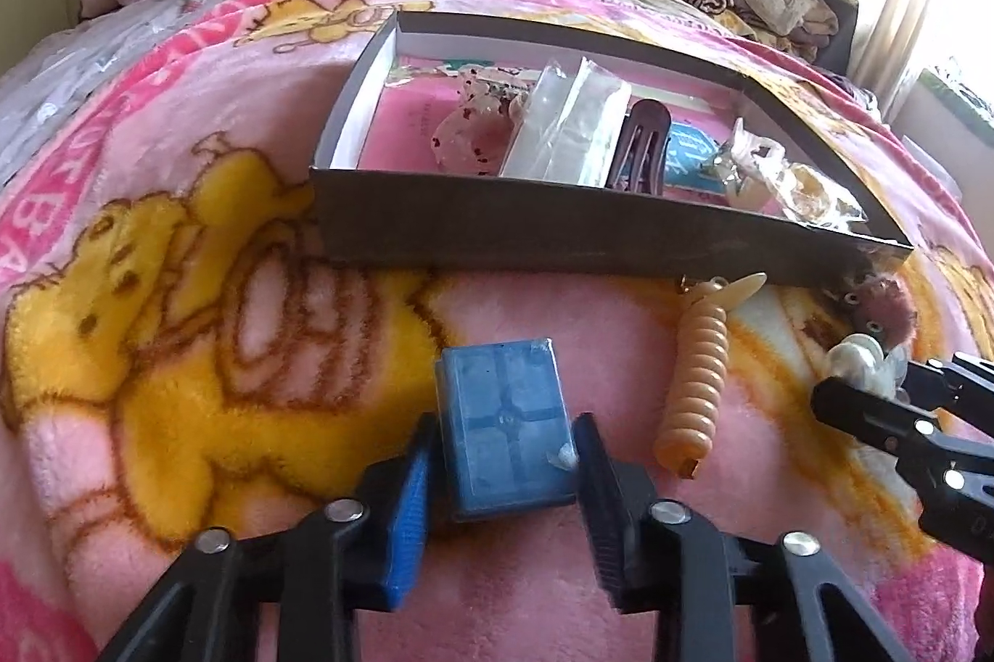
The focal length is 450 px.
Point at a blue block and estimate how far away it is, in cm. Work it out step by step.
Location: (503, 407)
Endpoints: (443, 436), (568, 421)
Apparent size = sqrt((568 - 443)^2 + (436 - 421)^2) = 126 px
Actual size: about 3.0 cm
Depth = focal length * actual size / apparent size = 450 * 3.0 / 126 = 10.7 cm
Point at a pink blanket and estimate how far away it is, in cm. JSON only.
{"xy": [148, 357], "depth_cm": 11.0}
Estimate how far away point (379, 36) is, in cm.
22.6
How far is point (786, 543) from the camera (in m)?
0.064
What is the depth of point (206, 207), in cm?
15.8
